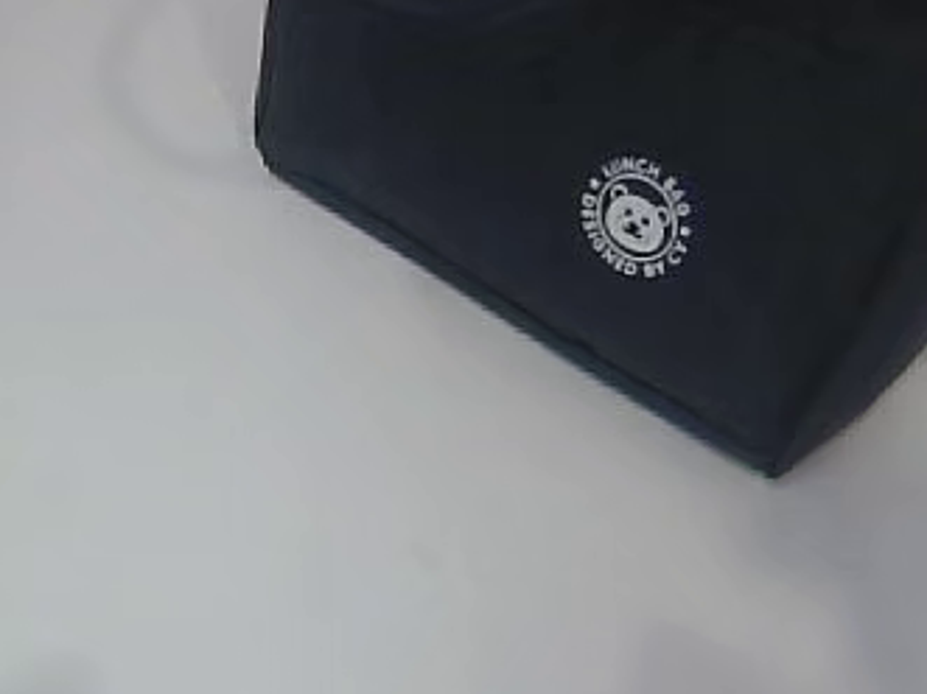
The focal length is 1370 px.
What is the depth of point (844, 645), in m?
0.357
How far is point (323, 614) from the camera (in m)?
0.349
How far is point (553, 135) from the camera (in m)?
0.357
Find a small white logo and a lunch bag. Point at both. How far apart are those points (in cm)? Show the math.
Small white logo: at (631, 208), depth: about 35.7 cm
Lunch bag: at (718, 141), depth: about 33.1 cm
Difference across the image: about 1.9 cm
Depth difference = 35.7 - 33.1 = 2.6 cm
Total distance = sqrt(difference across the image^2 + depth difference^2) = sqrt(1.9^2 + 2.6^2) = 3.2 cm
